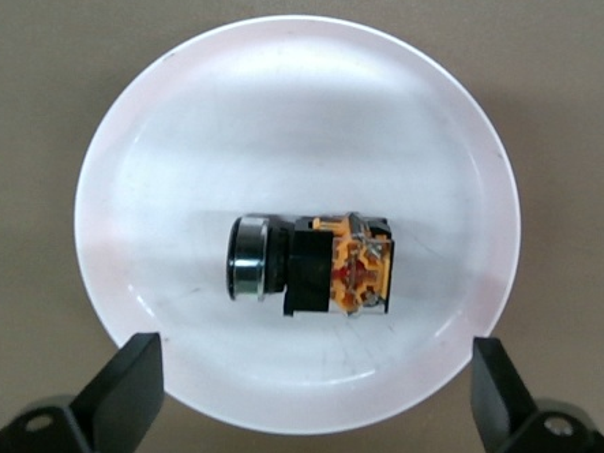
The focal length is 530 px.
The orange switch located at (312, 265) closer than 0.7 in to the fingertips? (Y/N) N
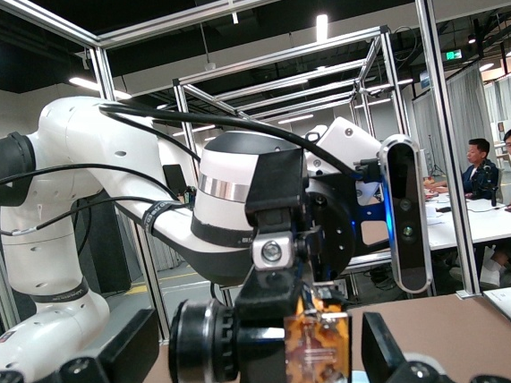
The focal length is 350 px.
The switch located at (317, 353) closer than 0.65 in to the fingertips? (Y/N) N
